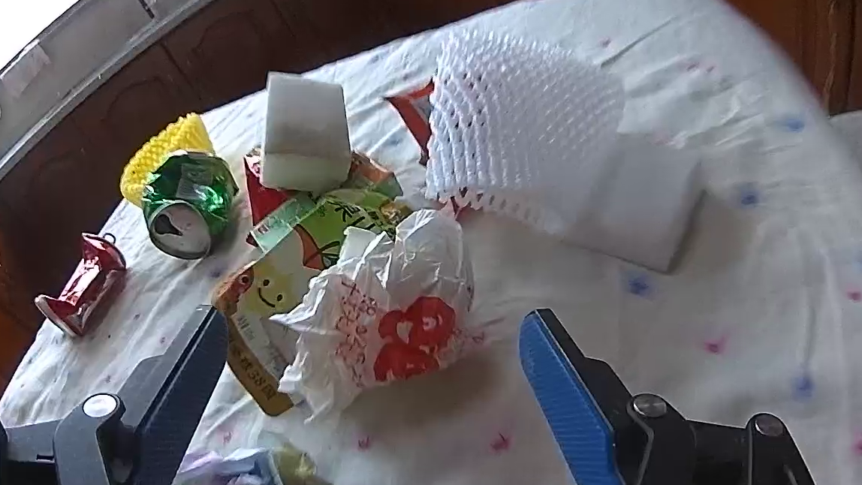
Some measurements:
### In this gripper camera view, is the white foam block at (305, 152) narrow enough to fit between fingers that open to 10 cm? Answer yes or no.
Yes.

### Going by the photo, to move the white foam block at (305, 152) to where the crushed red can at (96, 281) is, would you go right or left?
left

### what's the camera-frame offset from the white foam block at (305, 152) to the crushed green can at (204, 213) (left/right, up/down, forward/back)? I need it in centimetres. Positive means right and down and forward.
-8.6, +3.7, +7.9

